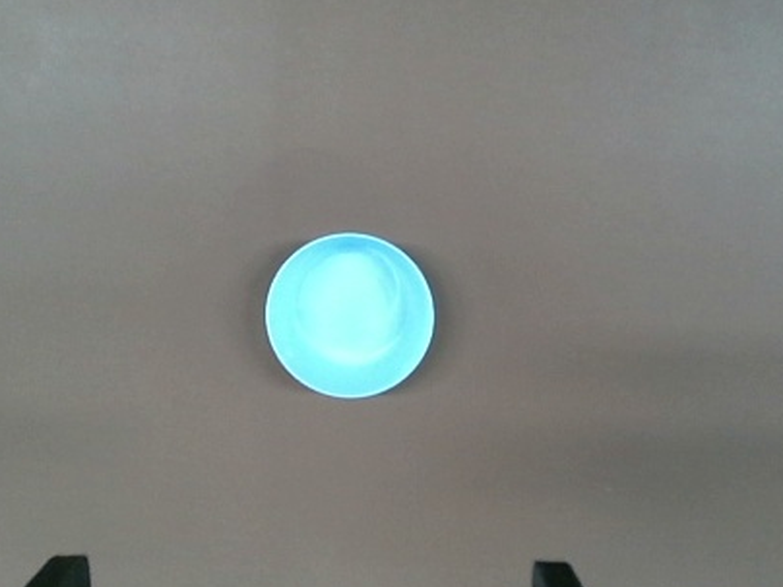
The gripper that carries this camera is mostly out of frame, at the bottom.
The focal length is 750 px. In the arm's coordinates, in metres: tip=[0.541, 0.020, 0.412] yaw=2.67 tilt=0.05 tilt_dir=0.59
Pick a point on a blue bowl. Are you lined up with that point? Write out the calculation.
Blue bowl: at (351, 318)
Spot straight below the gripper: (361, 295)
Gap right in the image: about -0.008 m
Gap up in the image: about -0.018 m
Image right, in the arm's axes = (cos(yaw), sin(yaw)) = (cos(2.67), sin(2.67)) = (-0.891, 0.454)
Image up, in the arm's axes = (-sin(yaw), cos(yaw)) = (-0.454, -0.891)
Move = gap right * image right + gap up * image up = -0.008 * (-0.891, 0.454) + (-0.018) * (-0.454, -0.891) = (0.015, 0.012) m
New position = tip + move = (0.541, 0.020) + (0.015, 0.012) = (0.556, 0.032) m
Distance to move = sqrt(0.015^2 + 0.012^2) = 0.019 m
Lined up (within 0.02 m)? 0.019 < 0.02, so yes
